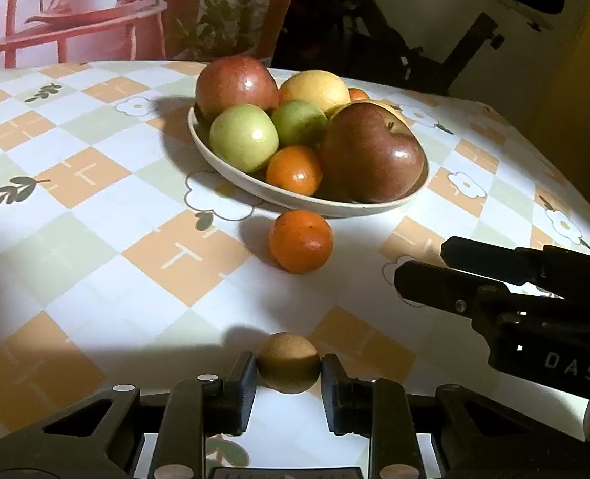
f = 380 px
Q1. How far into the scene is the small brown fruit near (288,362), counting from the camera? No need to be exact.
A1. approximately 145 millimetres

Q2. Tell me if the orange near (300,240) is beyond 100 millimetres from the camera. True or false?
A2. true

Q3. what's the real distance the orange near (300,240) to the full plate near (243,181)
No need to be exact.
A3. approximately 59 millimetres

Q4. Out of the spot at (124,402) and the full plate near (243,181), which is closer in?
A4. the spot at (124,402)

